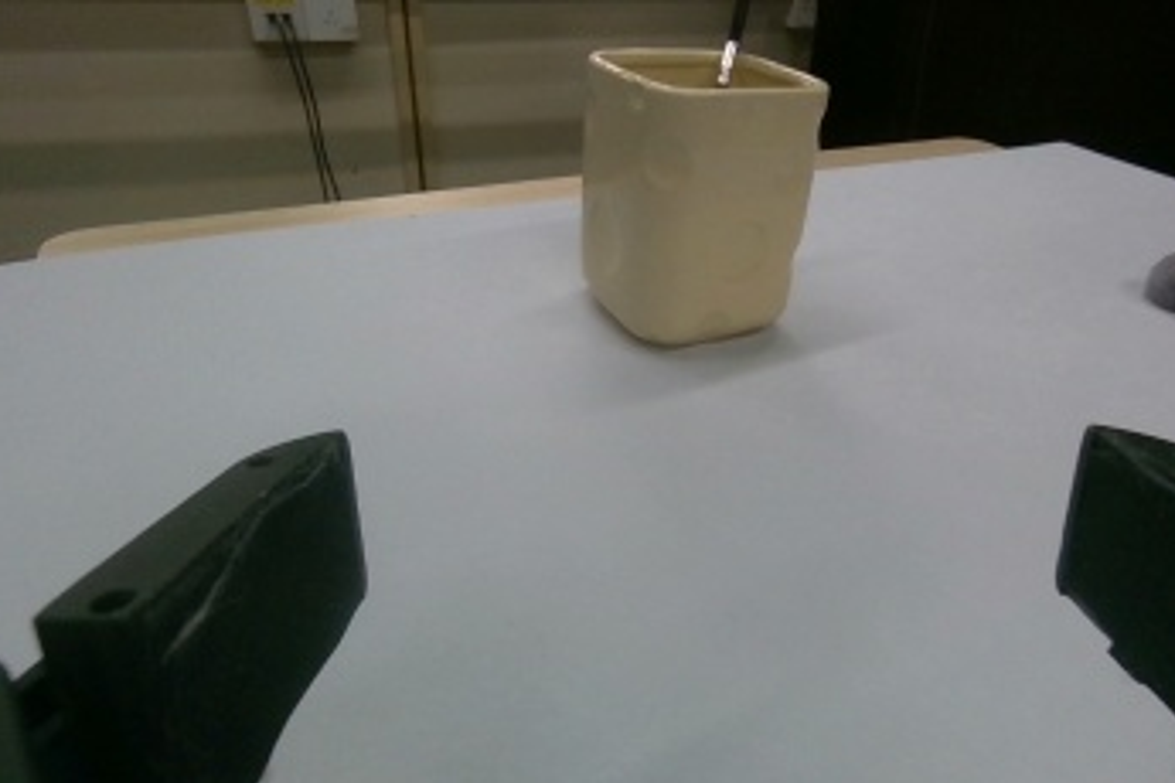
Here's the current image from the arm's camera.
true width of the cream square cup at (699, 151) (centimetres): 9.6
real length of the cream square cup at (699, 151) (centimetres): 13.5
